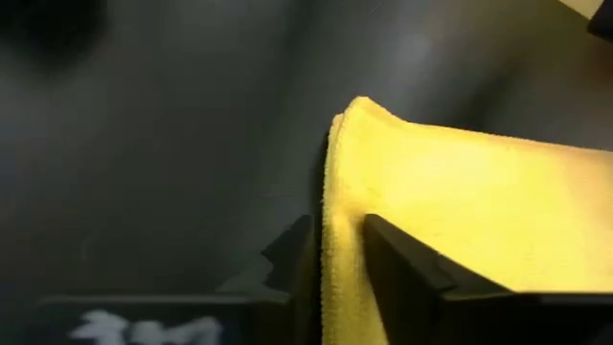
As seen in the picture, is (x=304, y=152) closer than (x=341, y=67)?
Yes

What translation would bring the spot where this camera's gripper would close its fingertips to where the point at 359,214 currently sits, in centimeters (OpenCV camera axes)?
(0.8, -0.4, 0.1)

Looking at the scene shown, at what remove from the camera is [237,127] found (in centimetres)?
11.4

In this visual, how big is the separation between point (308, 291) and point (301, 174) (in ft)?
0.140

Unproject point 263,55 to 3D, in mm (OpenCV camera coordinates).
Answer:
(-19, -50, 132)

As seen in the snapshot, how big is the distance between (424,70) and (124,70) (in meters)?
0.134

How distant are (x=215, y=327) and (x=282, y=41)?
0.417 ft

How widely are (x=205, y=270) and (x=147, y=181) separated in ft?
0.111

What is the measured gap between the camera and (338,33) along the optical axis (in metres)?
0.150

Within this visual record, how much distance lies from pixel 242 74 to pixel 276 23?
0.115 ft

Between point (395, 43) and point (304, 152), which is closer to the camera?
point (304, 152)

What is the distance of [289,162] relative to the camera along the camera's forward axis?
114 mm

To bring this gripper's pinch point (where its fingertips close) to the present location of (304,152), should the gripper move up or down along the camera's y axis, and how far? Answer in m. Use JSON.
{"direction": "up", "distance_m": 0.027}

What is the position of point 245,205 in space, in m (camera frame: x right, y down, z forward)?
(-0.021, 0.010, 0.104)

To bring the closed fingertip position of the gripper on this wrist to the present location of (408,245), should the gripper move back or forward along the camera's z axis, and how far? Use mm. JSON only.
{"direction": "back", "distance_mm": 30}

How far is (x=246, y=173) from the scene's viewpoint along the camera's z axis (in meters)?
0.108

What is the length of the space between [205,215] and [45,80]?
0.070 metres

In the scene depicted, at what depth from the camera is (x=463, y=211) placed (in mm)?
125

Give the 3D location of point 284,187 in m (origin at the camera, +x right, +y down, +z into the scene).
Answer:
(-0.008, 0.005, 0.110)

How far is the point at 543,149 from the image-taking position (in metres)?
0.151

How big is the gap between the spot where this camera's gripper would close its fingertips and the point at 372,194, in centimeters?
1.9

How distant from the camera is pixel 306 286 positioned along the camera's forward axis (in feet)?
0.253

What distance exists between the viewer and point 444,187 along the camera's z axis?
128 mm

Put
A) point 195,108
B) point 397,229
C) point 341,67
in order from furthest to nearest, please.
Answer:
1. point 341,67
2. point 195,108
3. point 397,229

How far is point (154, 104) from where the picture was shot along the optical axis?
0.109m

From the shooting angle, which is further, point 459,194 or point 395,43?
point 395,43

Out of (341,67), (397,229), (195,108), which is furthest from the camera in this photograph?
(341,67)
